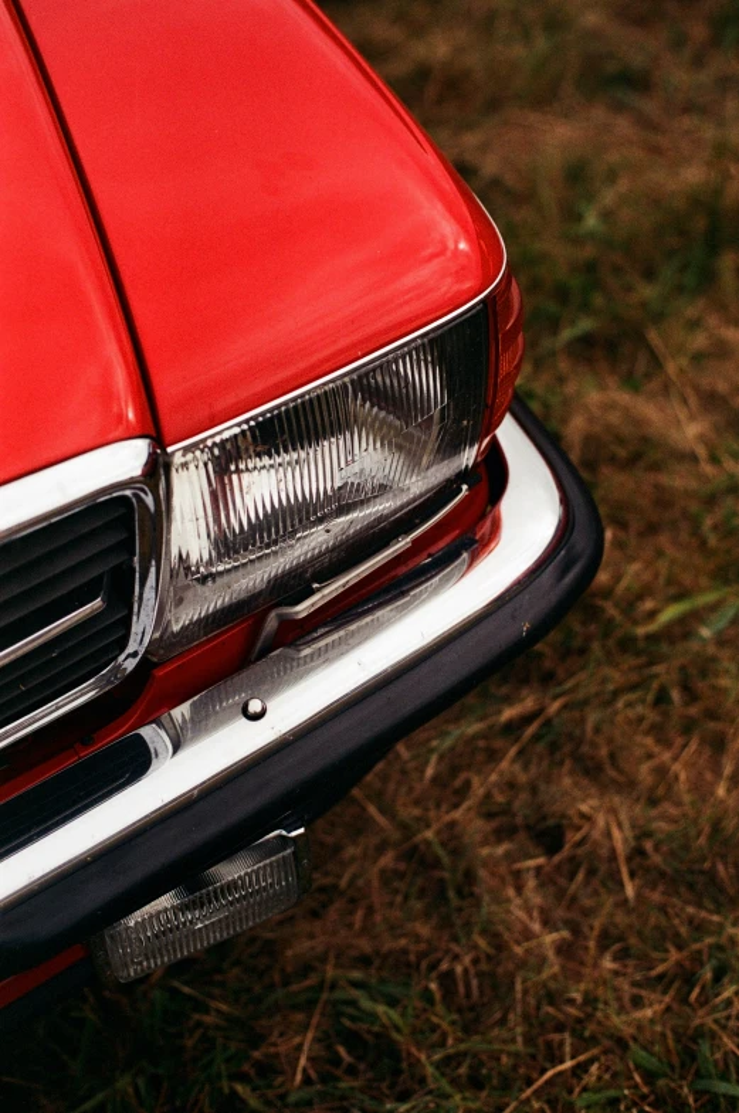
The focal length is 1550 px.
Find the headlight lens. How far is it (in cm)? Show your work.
Location: (318, 478)
Edges: (153, 645), (488, 345)
Span in the image = √((488 - 153)² + (645 - 345)²) = 450 px
Actual span ≈ 30.0 cm
Distance = focal length × actual span / span in the image = 1550 × 30.0 / 450 = 103.3 cm
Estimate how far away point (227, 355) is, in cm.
97.6
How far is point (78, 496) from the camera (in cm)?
91.9
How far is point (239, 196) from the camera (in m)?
1.02
